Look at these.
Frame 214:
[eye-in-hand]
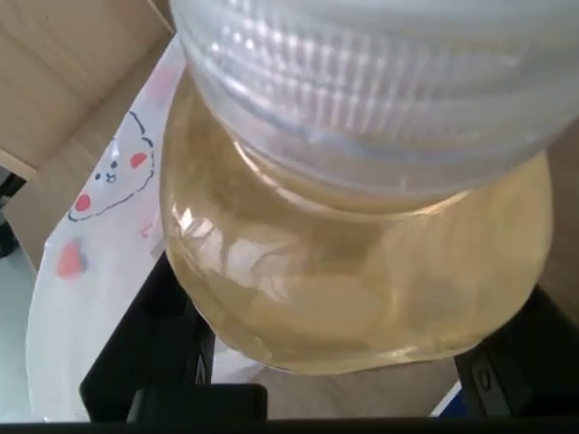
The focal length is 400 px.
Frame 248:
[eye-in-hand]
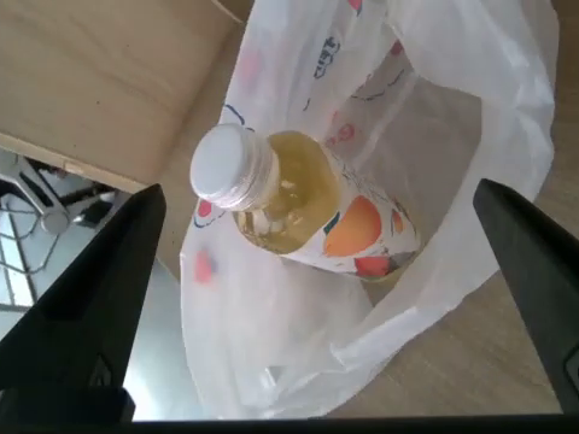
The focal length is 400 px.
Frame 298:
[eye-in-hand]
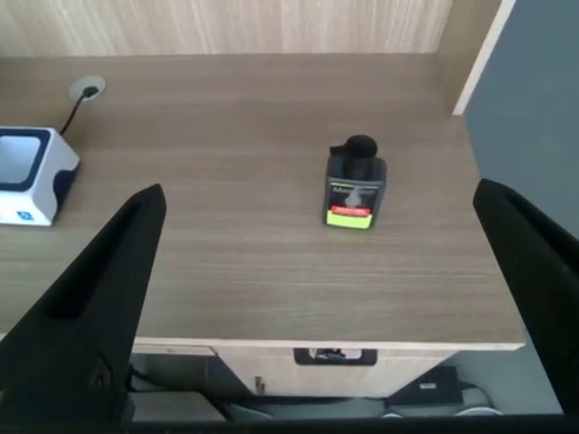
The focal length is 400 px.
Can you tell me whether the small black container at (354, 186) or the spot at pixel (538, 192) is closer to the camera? the small black container at (354, 186)
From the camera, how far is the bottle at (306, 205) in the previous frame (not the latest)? approximately 19.1 cm
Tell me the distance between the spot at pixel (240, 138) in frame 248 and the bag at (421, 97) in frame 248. approximately 21.0 cm
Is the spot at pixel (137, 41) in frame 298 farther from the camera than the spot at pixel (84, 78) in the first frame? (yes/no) yes
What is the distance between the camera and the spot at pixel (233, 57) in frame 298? approximately 66.1 cm
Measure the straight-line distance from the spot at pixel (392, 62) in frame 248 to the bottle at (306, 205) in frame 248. approximately 20.7 cm
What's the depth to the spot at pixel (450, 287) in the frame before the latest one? approximately 18.6 cm
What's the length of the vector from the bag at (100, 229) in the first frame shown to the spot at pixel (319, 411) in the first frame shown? approximately 19.1 cm
